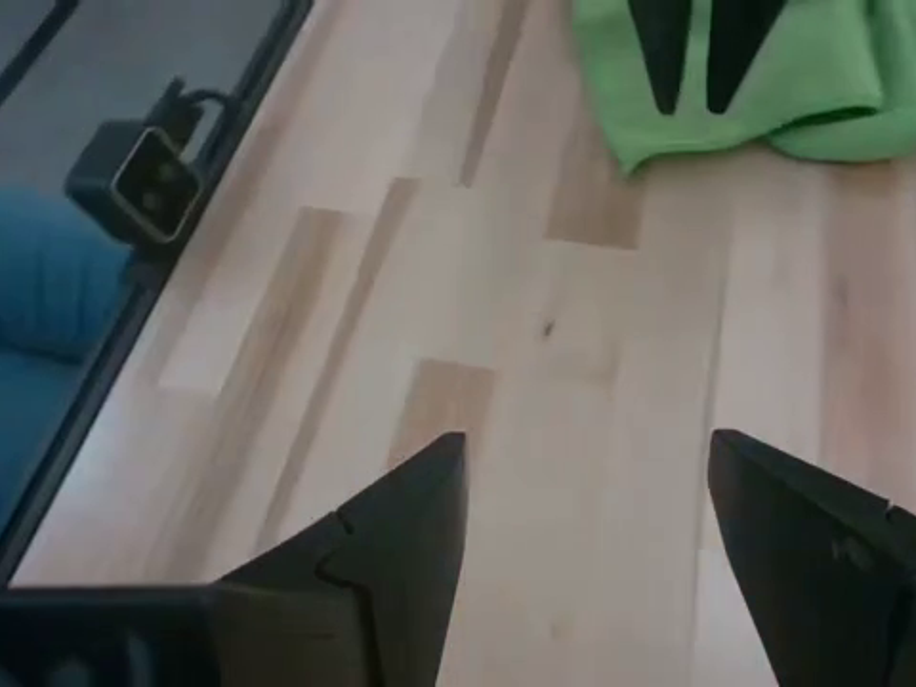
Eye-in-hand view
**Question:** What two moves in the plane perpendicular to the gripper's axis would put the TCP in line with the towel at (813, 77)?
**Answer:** Move 0.132 meters right and 0.075 meters up.

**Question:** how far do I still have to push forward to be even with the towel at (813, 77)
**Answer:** Around 0.241 meters to go.

